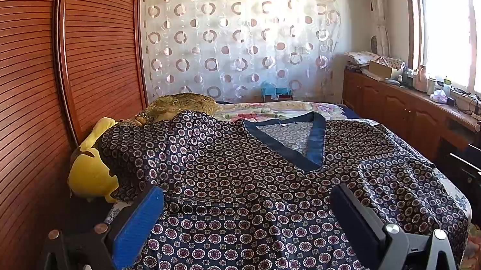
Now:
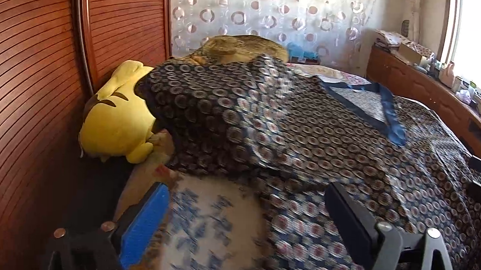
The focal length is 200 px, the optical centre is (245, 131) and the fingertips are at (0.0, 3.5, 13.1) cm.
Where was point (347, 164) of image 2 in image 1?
[235, 192]
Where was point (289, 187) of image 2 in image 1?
[171, 208]
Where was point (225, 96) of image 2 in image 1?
[139, 149]
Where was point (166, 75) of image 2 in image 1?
[111, 136]
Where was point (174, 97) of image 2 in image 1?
[112, 151]
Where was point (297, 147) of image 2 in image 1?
[194, 181]
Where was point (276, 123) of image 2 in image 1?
[181, 165]
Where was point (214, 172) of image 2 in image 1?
[133, 198]
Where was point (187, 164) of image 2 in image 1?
[120, 194]
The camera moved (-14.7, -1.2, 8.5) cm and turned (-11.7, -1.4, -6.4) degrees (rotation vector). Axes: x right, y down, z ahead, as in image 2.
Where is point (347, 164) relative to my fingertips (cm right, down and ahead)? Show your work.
In image 1: (235, 192)
Lens distortion: too large to triangulate
Estimated depth ≈ 22.6 cm
Right of the camera ≈ 12.9 cm
Down from the camera ≈ 4.2 cm
From the fingertips = (right, down, depth) − fingertips = (12.9, 4.2, 22.6) − (0.0, 3.5, 13.1) = (12.9, 0.7, 9.5) cm
Between the fingers? no
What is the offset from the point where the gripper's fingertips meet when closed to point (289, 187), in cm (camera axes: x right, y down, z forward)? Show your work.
In image 1: (171, 208)
Lens distortion: too large to triangulate
Estimated depth ≈ 18.5 cm
Right of the camera ≈ 4.3 cm
Down from the camera ≈ 5.5 cm
From the fingertips = (right, down, depth) − fingertips = (4.3, 5.5, 18.5) − (0.0, 3.5, 13.1) = (4.3, 2.0, 5.4) cm
Between the fingers? no
